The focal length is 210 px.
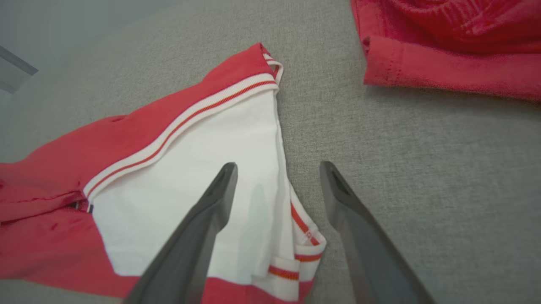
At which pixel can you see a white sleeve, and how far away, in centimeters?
(190, 160), 14.7 centimeters

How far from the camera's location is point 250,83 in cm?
14.2

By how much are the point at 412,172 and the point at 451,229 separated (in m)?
0.031

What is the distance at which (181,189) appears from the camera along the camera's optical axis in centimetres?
13.9

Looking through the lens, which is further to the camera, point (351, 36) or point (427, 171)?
point (351, 36)

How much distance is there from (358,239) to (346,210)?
1.1cm

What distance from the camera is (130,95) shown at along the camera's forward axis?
21.3 centimetres

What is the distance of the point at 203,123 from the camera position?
15.1 cm

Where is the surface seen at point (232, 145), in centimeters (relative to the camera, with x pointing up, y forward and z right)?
(0.3, 14.2, -2.6)

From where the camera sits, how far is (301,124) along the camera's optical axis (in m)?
0.138

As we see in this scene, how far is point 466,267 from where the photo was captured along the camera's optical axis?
0.089 m

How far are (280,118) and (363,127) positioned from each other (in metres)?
0.053

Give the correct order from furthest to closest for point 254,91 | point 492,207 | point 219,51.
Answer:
point 219,51 → point 254,91 → point 492,207

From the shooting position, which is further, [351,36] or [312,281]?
[351,36]

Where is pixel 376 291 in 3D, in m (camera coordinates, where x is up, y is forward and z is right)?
(-0.038, 0.055, 0.029)

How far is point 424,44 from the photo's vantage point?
12.0cm

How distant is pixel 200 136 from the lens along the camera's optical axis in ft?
0.495
